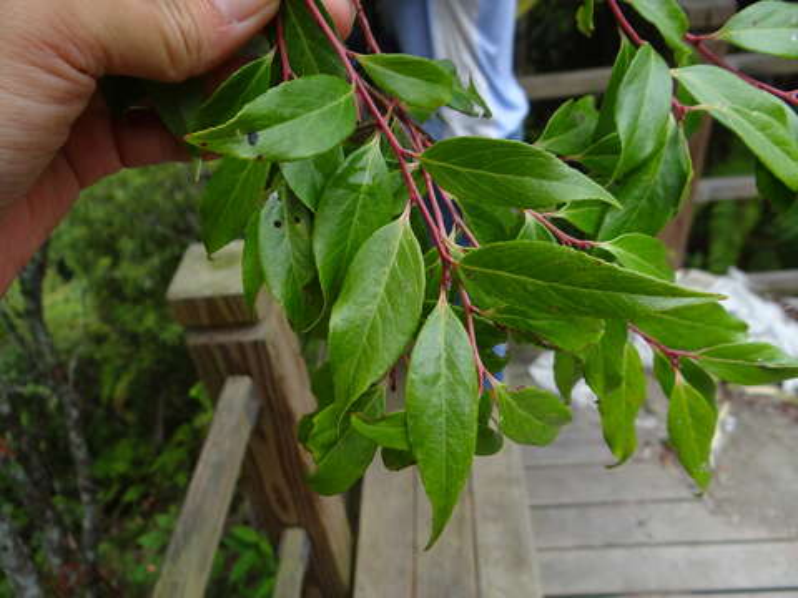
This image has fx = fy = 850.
point (378, 208) camera range: 10 inches
the green leaf at (564, 284) range from camera: 9 inches
point (378, 208) ↔ the reddish-brown stem at (474, 338) distance: 2 inches
point (64, 32) vs point (403, 249) nearer camera: point (403, 249)
Distance (point (403, 249), the green leaf at (564, 284)): 2 inches
